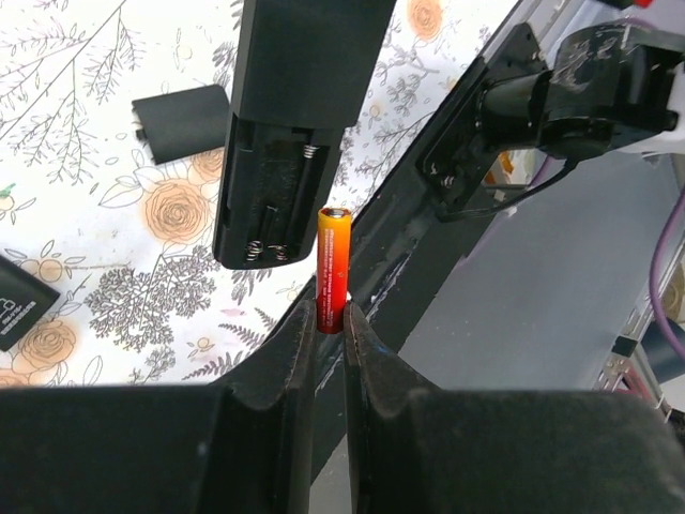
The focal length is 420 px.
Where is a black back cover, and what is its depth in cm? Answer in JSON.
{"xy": [182, 120], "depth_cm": 25.4}
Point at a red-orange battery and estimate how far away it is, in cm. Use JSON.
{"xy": [333, 262], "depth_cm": 13.2}
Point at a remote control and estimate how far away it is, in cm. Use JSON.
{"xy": [289, 129], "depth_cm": 11.9}
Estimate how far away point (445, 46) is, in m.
0.36
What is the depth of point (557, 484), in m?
0.03
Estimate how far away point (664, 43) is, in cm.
27.6
